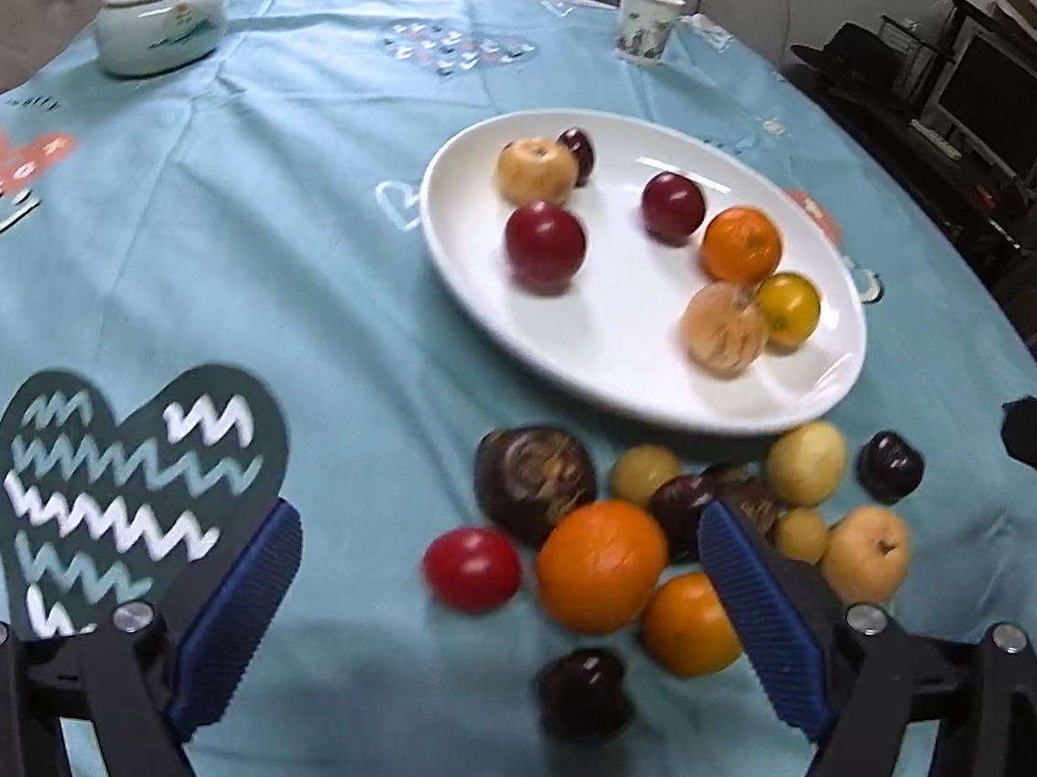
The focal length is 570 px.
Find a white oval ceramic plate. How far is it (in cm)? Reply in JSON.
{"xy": [618, 354], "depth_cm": 25.8}
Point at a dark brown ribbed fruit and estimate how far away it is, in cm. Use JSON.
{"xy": [538, 482], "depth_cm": 18.9}
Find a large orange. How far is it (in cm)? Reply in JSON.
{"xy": [602, 567], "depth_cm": 16.0}
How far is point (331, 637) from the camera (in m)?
0.16
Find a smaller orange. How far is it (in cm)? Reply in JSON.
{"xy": [692, 625], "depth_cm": 15.7}
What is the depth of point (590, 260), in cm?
30.1
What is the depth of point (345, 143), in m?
0.35
